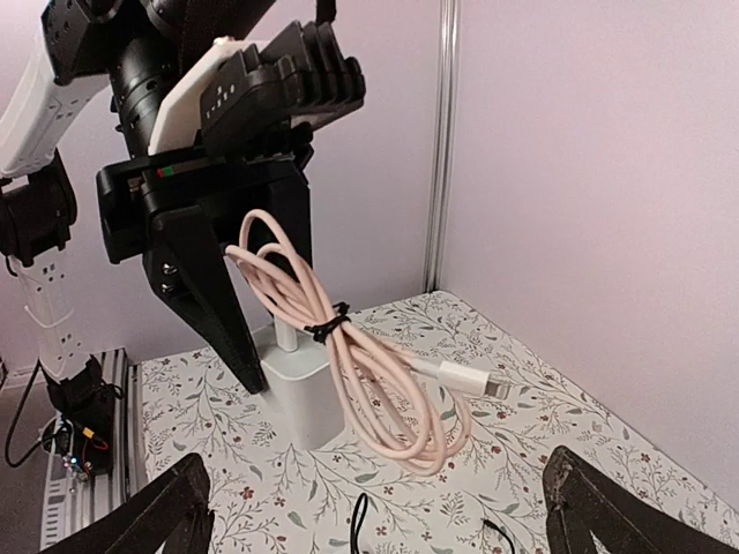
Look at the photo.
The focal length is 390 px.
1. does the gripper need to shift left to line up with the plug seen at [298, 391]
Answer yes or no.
yes
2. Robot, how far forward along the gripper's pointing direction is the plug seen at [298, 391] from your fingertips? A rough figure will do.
0.05 m
